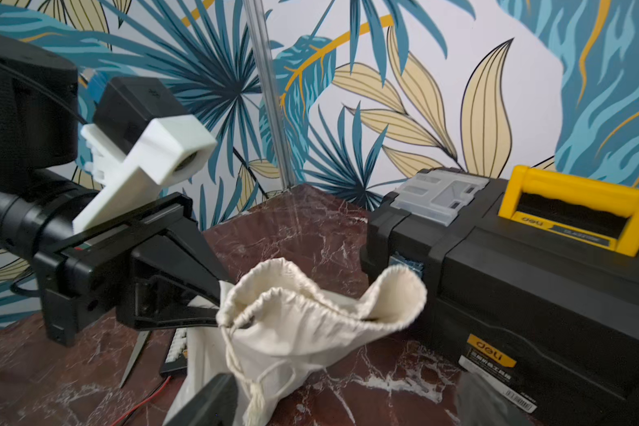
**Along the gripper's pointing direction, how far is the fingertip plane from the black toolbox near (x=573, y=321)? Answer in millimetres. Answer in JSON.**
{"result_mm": 117}

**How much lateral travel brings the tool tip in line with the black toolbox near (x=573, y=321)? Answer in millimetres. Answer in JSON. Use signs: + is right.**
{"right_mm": 194}

